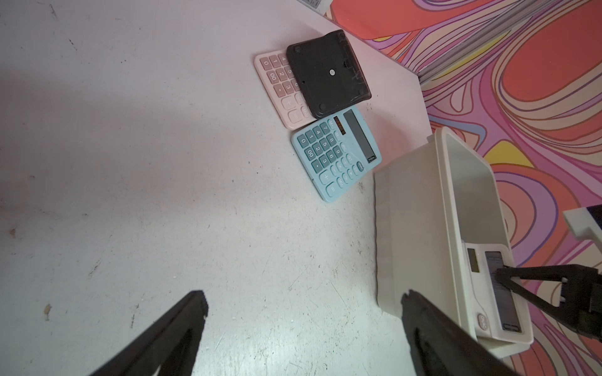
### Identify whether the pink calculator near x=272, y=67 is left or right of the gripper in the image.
left

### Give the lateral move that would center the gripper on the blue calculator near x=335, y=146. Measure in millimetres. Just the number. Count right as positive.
+58

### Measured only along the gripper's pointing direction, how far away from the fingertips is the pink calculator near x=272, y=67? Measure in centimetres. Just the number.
31.4

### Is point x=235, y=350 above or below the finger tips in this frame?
below

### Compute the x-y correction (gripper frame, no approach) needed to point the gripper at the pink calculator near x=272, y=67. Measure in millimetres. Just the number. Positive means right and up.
(-45, +93)

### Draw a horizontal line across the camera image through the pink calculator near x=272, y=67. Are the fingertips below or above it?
below

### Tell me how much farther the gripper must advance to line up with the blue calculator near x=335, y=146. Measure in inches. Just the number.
11.1

